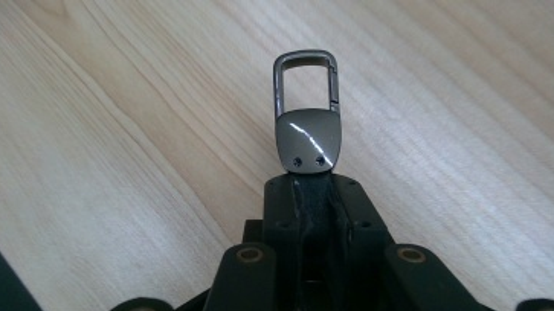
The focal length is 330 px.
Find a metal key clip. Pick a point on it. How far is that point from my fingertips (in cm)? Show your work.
Where the fingertips would meet: at (308, 202), depth ~ 11.2 cm
Metal key clip: at (307, 127), depth ~ 9.5 cm
Ahead = object depth - fingertip depth = 9.5 - 11.2 = -1.7 cm
Right of the fingertips ~ -0.1 cm
Down from the fingertips ~ -2.2 cm
Distance = sqrt(ahead**2 + right**2 + down**2) = sqrt((-1.7)**2 + (-0.1)**2 + (-2.2)**2) = 2.8 cm
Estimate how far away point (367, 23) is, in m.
0.14
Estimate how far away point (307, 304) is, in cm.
8.6
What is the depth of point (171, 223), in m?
0.15
